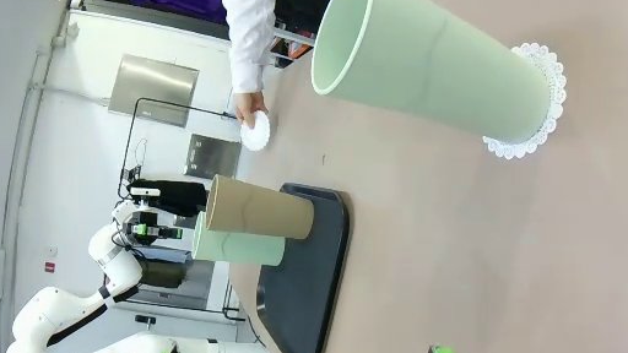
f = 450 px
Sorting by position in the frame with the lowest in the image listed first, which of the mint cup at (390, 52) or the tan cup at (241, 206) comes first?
The tan cup
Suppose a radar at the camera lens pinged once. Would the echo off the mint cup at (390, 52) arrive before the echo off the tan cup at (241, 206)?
Yes
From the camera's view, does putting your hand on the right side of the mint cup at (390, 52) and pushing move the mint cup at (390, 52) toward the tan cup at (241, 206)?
Yes
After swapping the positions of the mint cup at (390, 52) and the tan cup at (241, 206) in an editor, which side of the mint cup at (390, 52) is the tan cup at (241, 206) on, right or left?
Right
